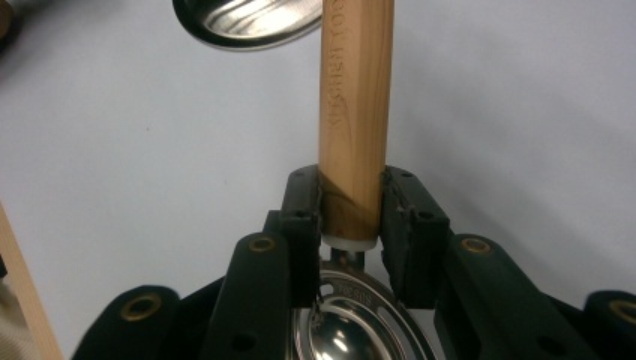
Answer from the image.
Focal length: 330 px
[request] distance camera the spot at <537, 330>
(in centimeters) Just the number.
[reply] 5.0
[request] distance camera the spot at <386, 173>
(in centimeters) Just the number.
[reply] 10.3
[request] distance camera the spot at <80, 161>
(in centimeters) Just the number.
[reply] 21.5
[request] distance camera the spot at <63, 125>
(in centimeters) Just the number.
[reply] 22.8
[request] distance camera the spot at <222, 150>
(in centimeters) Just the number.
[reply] 19.0
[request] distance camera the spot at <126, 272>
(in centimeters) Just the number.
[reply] 18.4
